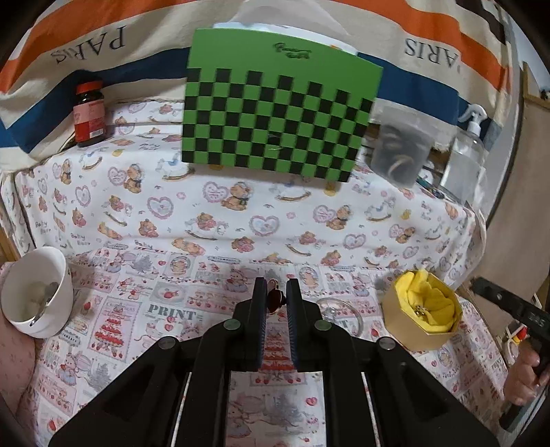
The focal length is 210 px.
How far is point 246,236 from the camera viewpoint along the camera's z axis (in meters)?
0.268

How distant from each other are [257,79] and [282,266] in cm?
23.2

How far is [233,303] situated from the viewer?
0.226m

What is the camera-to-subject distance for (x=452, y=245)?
0.310 meters

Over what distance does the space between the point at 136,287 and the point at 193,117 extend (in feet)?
0.652

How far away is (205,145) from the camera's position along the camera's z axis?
0.176 metres

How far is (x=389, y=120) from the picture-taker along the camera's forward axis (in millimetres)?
233

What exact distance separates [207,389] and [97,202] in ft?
0.944

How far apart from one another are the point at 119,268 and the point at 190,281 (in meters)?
0.108

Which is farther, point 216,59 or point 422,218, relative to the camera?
point 422,218

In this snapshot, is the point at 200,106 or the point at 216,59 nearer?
the point at 216,59

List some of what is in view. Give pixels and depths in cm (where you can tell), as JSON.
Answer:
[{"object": "green checkered box", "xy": [275, 117], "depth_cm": 16.6}, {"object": "clear spray bottle", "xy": [468, 154]}, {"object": "dark red jar", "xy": [88, 115]}, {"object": "clear glass dish", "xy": [340, 309]}, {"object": "spoon", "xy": [48, 295]}, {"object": "grey plastic cup", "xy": [400, 151], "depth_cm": 23.8}]

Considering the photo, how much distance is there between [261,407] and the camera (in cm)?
13.4

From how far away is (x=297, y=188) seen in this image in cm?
23.5

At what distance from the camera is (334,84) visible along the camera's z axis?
5.83 inches

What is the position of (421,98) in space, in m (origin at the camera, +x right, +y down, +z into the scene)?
(0.240, -0.212, 0.229)

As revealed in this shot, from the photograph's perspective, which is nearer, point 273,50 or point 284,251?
point 273,50

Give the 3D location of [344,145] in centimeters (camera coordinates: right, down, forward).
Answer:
(6.9, -8.2, 18.6)
